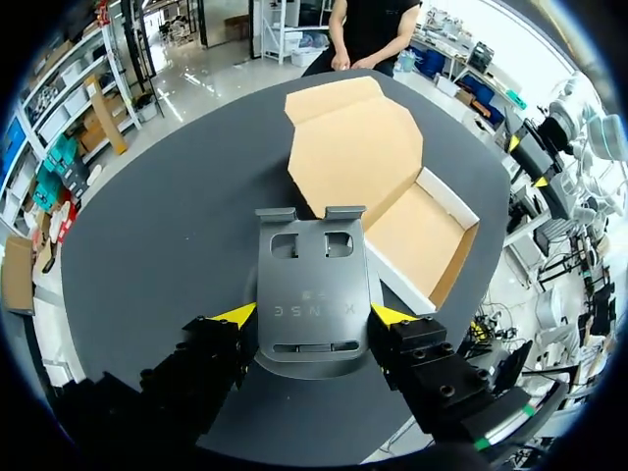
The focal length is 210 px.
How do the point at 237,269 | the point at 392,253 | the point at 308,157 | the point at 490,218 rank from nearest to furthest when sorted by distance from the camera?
1. the point at 308,157
2. the point at 237,269
3. the point at 392,253
4. the point at 490,218

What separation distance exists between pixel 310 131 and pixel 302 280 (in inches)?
6.98

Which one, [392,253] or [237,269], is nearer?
[237,269]

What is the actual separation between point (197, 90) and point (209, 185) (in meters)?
2.544

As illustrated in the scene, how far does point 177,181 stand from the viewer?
297 millimetres

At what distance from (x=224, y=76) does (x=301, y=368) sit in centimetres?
308.1

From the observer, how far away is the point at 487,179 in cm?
39.6

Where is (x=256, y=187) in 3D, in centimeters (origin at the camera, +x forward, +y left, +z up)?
(30.3, 9.0, 6.5)

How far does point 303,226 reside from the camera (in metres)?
0.104

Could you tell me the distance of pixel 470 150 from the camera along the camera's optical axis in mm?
440

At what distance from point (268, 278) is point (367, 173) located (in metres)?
0.199

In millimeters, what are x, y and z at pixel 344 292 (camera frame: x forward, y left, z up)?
(96, -14, -30)

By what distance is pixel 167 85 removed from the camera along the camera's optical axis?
1.902m

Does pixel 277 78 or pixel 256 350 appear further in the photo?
pixel 277 78

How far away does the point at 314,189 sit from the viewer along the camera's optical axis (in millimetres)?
215

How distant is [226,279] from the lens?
23.9 cm

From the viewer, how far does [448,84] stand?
241.8 centimetres
